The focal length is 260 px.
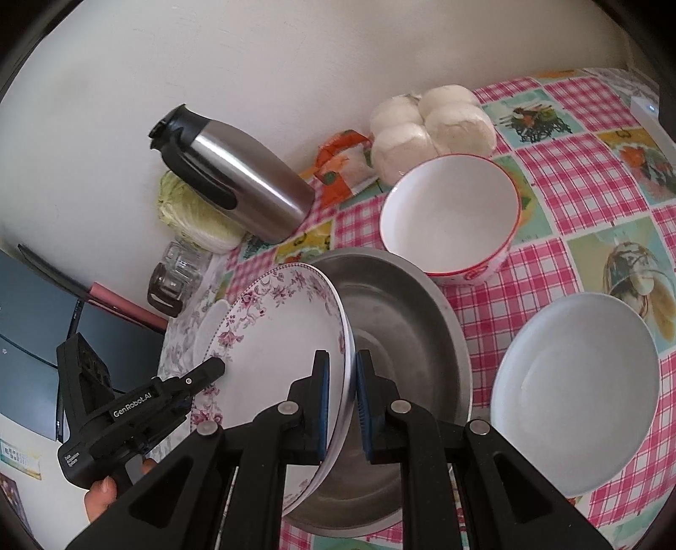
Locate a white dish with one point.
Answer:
[579,394]

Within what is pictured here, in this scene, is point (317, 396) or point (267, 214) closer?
point (317, 396)

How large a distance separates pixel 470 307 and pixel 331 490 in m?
0.184

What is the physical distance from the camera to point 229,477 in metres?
0.061

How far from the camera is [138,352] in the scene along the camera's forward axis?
114.3cm

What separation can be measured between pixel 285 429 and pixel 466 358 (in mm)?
103

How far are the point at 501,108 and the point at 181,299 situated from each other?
30.84 inches

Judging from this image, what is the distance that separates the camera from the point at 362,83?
13.06 inches

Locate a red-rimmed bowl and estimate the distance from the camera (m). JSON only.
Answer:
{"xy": [450, 216], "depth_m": 0.221}

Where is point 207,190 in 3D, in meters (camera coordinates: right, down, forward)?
(-0.156, -0.120, 0.268)

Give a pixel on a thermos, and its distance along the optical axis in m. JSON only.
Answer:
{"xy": [237, 174], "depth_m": 0.311}

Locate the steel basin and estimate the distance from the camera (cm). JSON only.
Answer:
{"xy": [406, 305], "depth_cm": 18.2}

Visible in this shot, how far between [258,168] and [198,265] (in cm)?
32.8

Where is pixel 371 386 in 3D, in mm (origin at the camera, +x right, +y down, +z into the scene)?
(13, 35, 90)

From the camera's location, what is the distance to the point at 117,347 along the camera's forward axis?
40.42 inches

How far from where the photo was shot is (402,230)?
21.7cm

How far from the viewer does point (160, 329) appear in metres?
1.380

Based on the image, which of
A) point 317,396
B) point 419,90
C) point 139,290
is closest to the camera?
point 317,396

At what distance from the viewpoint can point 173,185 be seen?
1.173ft

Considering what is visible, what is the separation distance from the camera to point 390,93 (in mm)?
344
